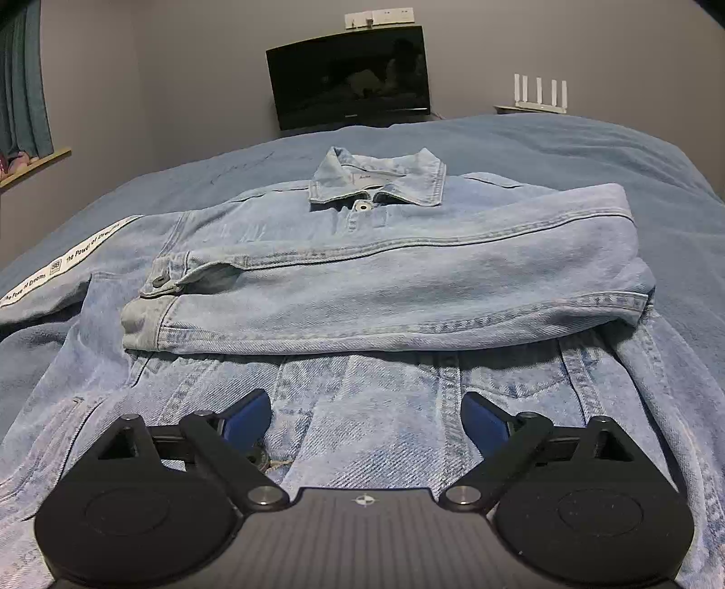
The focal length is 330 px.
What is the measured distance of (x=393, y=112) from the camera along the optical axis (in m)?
1.31

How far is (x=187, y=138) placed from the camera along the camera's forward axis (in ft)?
5.08

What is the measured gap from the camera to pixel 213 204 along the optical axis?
0.46 m

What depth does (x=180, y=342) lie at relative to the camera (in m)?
0.22

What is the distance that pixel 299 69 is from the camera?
3.973 ft

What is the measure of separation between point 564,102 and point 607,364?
1612mm

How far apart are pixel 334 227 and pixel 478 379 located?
22.8cm

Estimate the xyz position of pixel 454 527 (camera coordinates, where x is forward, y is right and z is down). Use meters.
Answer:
(0.048, 0.016, 0.036)

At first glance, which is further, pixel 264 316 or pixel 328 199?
pixel 328 199

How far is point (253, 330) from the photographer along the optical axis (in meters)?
0.22

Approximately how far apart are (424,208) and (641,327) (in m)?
0.24

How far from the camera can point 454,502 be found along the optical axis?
0.05 metres

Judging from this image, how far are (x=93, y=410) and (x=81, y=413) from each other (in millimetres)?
13

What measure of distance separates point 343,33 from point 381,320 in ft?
5.07

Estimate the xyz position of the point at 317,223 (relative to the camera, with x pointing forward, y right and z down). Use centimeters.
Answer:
(35.1, -4.7, -10.2)

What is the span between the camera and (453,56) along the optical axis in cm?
114.6

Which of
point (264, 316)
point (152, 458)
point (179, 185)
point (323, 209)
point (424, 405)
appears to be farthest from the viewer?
point (179, 185)

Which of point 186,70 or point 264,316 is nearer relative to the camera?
point 264,316

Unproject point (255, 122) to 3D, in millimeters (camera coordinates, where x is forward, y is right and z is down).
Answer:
(1457, -547, -1010)

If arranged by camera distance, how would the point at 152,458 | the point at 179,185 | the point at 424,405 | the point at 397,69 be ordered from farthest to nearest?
the point at 397,69, the point at 179,185, the point at 424,405, the point at 152,458

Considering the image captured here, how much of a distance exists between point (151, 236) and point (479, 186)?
1.349 feet

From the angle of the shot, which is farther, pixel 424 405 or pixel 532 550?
pixel 424 405

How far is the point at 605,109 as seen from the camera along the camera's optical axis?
1041 millimetres
